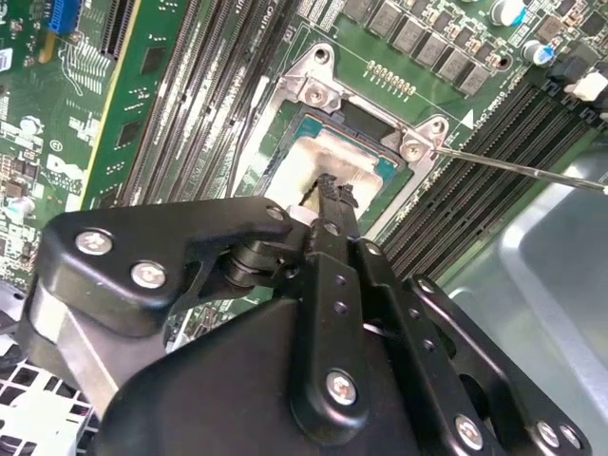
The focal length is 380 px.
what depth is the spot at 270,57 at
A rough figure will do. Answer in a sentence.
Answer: The estimated depth of the spot at 270,57 from the camera is 14 centimeters.
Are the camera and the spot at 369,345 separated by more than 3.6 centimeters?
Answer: Yes
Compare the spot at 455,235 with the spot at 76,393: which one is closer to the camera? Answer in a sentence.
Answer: When the spot at 455,235 and the spot at 76,393 are compared by distance to the camera, the closer is the spot at 455,235.
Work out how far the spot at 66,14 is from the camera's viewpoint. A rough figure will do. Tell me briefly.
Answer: The scene depth at the spot at 66,14 is 13 centimeters.
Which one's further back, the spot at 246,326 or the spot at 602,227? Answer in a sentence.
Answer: In this photo, of the spot at 246,326 and the spot at 602,227, the more distant one is the spot at 602,227.
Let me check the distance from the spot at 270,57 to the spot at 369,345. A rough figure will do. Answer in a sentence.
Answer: A string stretched from the spot at 270,57 to the spot at 369,345 would measure 11 centimeters.
